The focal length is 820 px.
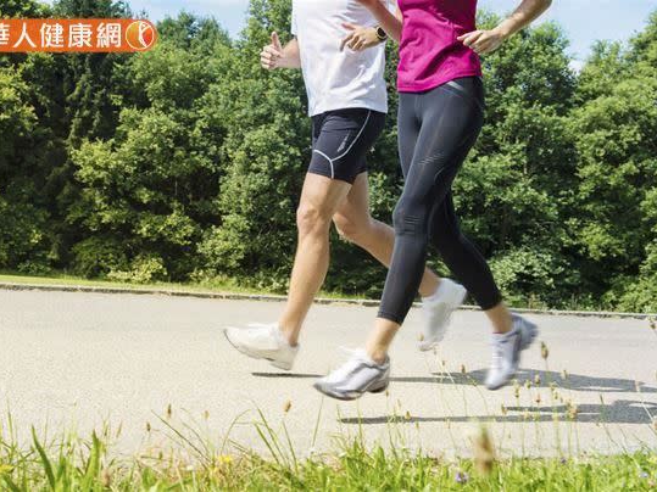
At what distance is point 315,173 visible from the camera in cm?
394

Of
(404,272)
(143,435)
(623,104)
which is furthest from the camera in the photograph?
(623,104)

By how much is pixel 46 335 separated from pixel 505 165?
1053 inches

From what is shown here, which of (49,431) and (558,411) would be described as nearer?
(49,431)

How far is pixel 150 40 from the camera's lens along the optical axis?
36.3 metres

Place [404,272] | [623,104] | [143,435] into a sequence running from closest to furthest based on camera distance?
[143,435]
[404,272]
[623,104]

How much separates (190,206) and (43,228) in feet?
19.1

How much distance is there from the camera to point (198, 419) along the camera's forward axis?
331cm

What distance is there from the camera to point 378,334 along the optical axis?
339cm

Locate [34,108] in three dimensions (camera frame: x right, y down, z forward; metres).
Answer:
(-12.02, -5.61, 33.91)

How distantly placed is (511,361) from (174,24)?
47.2 meters

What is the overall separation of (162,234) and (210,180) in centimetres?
308

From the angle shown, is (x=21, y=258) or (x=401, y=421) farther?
(x=21, y=258)

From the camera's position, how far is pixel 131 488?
195 cm

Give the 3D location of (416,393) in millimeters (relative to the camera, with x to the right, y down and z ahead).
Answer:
(443, 748, 4154)

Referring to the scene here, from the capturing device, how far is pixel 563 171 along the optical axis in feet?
108

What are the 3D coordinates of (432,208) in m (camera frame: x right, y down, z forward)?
(0.45, -0.16, 3.57)

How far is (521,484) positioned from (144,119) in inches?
1292

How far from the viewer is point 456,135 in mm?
3511

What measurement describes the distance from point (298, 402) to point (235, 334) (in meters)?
0.49

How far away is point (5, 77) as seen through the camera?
1273 inches

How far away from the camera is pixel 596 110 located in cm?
3130

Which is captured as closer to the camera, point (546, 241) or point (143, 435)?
point (143, 435)
